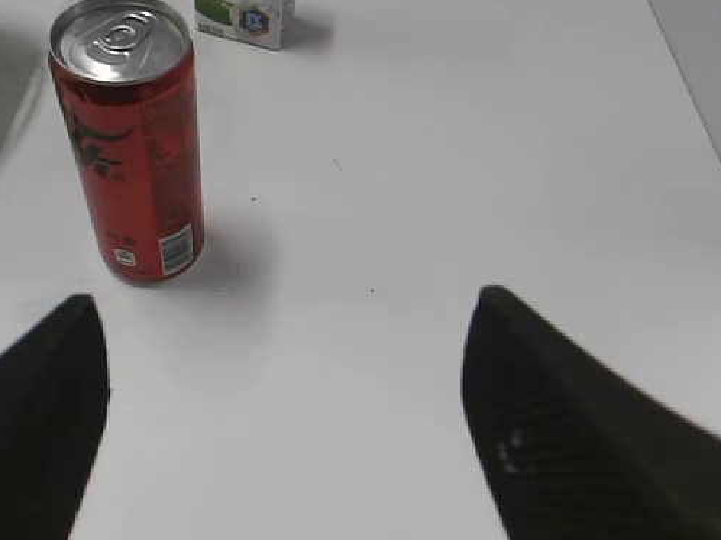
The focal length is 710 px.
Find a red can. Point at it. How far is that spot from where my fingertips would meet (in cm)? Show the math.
Where the fingertips would meet: pixel (291, 351), depth ≈ 12.1 cm
Red can: pixel (123, 70), depth ≈ 26.4 cm
Forward = object depth - fingertip depth = 26.4 - 12.1 = 14.3 cm
Right of the fingertips ≈ -6.4 cm
Down from the fingertips ≈ -7.4 cm
Total distance = sqrt(forward^2 + right^2 + down^2) = sqrt(14.3^2 + (-6.4)^2 + (-7.4)^2) = 17.3 cm
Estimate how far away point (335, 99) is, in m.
0.464
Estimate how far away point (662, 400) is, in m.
0.342
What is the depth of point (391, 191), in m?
0.417
